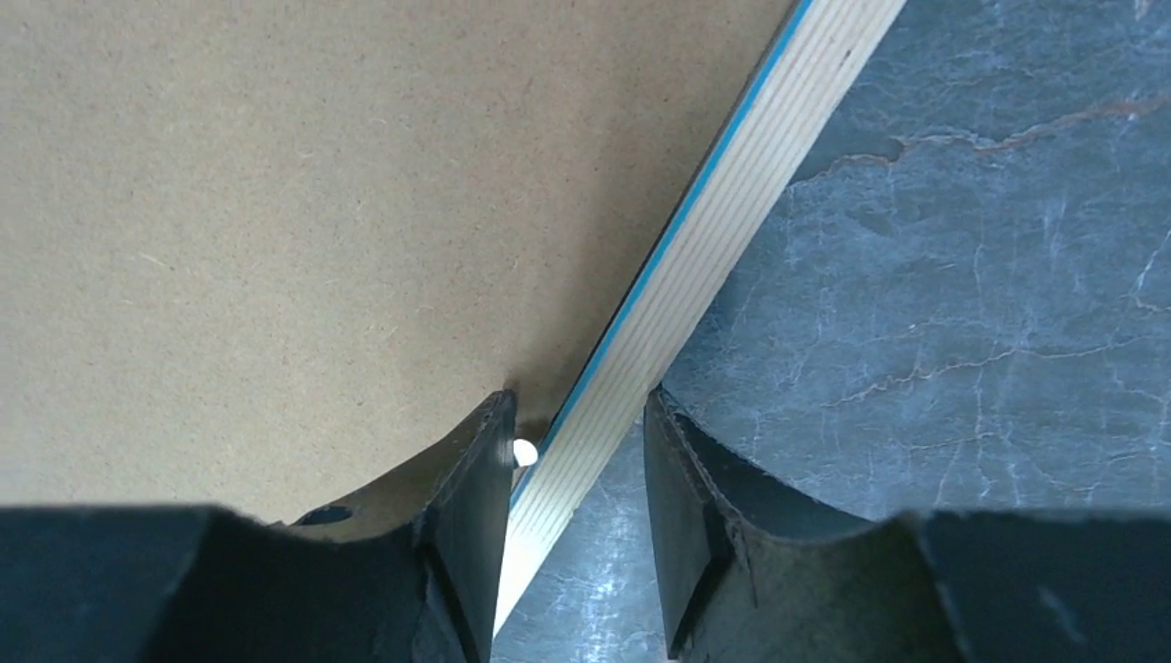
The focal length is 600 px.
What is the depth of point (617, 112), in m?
0.13
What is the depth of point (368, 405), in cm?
15.5
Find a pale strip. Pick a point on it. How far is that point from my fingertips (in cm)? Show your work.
Where the fingertips would meet: at (576, 401), depth ≈ 15.0 cm
Pale strip: at (840, 28), depth ≈ 10.8 cm
Forward = object depth - fingertip depth = 10.8 - 15.0 = -4.2 cm
Right of the fingertips ≈ 4.9 cm
Down from the fingertips ≈ -7.3 cm
Total distance = √(forward² + right² + down²) = √((-4.2)² + 4.9² + (-7.3)²) = 9.7 cm
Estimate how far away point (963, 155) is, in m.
0.13
